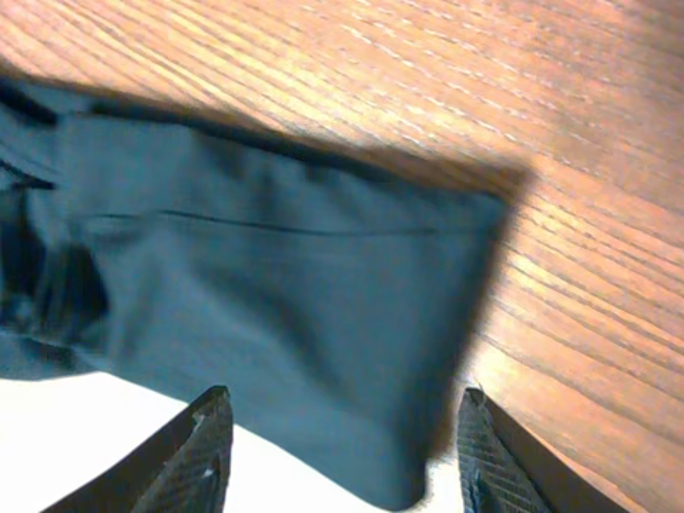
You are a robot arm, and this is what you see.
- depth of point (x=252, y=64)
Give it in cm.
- 21.7 cm
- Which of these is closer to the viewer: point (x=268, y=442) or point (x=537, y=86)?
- point (x=537, y=86)
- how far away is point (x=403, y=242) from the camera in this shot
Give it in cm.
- 20.8 cm
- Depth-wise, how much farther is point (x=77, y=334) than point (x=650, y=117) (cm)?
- 10.0 cm
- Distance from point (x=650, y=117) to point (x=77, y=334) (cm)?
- 30.5 cm
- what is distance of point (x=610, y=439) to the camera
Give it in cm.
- 20.1 cm
